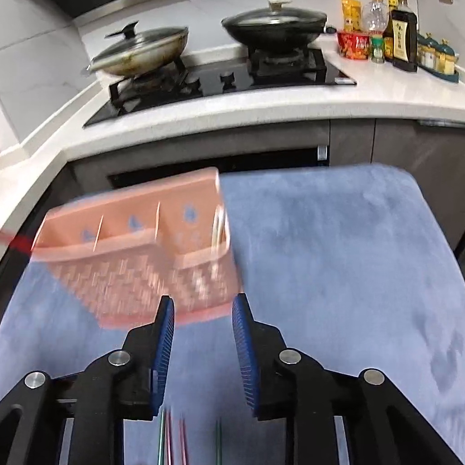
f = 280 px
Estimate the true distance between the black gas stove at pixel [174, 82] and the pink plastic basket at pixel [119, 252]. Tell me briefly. It's about 73.9 cm.
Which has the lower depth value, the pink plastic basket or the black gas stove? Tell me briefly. The pink plastic basket is the nearer one.
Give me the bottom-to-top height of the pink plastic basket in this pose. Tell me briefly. Its top is 14.7 cm up.
